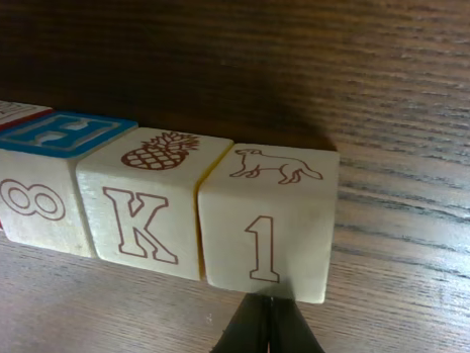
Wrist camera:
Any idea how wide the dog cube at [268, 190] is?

30 mm

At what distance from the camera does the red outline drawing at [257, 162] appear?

84 mm

